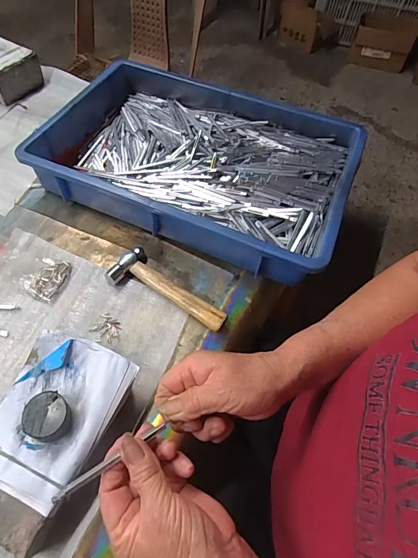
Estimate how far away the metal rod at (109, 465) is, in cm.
27.2
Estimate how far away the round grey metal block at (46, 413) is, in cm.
32.8
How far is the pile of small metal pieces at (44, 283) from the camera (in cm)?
47.2
